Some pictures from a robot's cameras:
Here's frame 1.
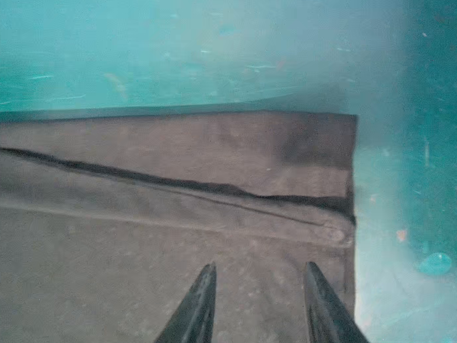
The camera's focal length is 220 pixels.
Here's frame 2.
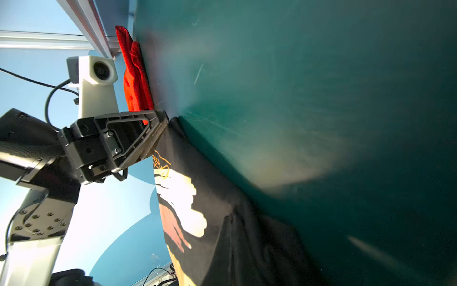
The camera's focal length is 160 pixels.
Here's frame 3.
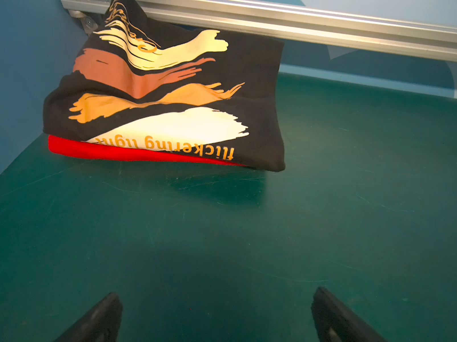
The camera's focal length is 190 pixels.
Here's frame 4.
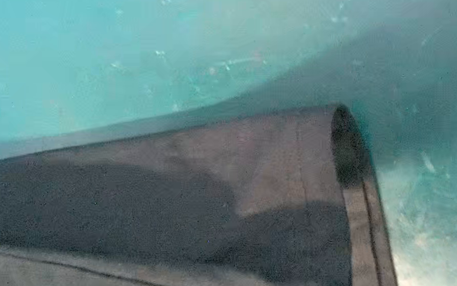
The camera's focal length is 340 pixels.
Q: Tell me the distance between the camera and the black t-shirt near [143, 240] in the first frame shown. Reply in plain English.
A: I'd estimate 0.180 m.
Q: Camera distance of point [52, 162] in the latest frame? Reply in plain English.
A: I'd estimate 0.211 m.
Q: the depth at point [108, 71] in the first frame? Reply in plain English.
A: Looks like 0.163 m.
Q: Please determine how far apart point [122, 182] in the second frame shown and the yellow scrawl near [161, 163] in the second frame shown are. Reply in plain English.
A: Approximately 0.612 m.
